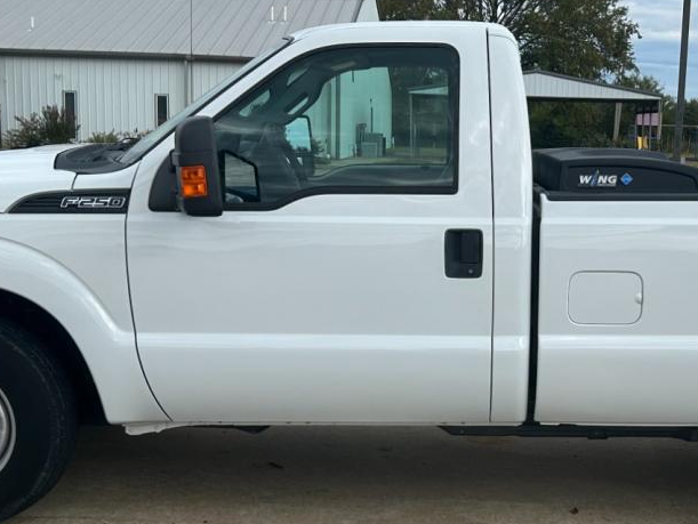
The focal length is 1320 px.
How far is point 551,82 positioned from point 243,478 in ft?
106

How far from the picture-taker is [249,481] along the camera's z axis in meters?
5.96

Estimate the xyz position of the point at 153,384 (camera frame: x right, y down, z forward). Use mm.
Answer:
(-732, 464, 5072)

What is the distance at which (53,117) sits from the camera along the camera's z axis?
129 feet

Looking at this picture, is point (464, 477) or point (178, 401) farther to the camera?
point (464, 477)

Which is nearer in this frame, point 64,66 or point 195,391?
point 195,391

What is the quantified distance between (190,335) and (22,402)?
67 cm

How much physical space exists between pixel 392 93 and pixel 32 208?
140 centimetres

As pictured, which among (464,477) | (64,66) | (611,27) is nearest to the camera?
(464,477)

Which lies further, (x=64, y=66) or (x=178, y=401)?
(x=64, y=66)

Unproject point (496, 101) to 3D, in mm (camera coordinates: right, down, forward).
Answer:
(554, -602, 4978)

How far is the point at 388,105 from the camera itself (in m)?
5.04

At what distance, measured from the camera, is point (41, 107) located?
44241mm

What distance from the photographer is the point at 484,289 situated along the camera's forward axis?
4.90m

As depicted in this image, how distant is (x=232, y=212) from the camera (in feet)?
16.2

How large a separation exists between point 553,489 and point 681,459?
96 cm

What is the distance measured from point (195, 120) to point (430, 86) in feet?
3.04

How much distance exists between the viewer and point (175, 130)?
4799mm

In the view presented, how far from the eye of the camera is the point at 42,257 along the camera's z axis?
5.05 metres

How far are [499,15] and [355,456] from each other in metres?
61.8

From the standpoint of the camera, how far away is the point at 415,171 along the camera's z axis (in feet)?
16.3

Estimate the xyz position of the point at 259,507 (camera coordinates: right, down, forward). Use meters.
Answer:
(-0.37, 1.03, 5.56)

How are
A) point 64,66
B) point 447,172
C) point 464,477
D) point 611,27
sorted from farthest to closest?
point 611,27 → point 64,66 → point 464,477 → point 447,172
